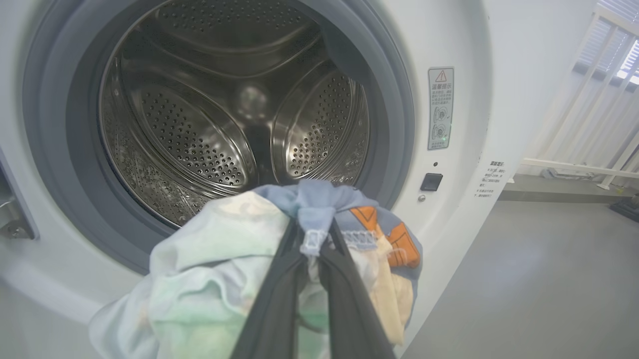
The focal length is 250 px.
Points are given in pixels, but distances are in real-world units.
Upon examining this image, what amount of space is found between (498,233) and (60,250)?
128.9cm

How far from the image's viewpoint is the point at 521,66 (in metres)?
0.211

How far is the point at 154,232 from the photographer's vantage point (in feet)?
0.916

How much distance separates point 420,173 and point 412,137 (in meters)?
0.048

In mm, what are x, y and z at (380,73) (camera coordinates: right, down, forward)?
(50, -81, 198)

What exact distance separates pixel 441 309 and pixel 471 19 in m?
0.702

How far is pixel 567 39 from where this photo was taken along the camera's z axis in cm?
20.8

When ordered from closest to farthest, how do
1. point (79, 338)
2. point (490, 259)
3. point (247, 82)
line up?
point (79, 338)
point (247, 82)
point (490, 259)

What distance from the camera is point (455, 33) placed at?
7.71 inches

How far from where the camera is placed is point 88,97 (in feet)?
0.592

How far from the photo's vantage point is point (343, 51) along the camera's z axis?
0.212 m

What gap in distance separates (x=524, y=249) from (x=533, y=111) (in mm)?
987

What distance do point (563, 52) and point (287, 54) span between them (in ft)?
1.279

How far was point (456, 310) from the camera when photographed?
0.650 metres

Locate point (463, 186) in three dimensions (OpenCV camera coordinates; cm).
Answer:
(16.2, 1.5, 27.1)

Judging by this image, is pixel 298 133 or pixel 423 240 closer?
pixel 423 240

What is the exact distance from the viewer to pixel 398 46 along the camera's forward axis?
194 mm

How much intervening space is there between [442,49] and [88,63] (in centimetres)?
26.6

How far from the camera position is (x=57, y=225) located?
199 millimetres

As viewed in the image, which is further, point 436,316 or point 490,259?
point 490,259

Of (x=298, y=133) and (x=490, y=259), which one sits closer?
(x=298, y=133)

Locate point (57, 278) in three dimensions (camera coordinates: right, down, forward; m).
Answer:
(-0.257, 0.105, 0.224)

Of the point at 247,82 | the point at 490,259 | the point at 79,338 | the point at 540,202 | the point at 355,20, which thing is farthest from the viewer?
the point at 540,202
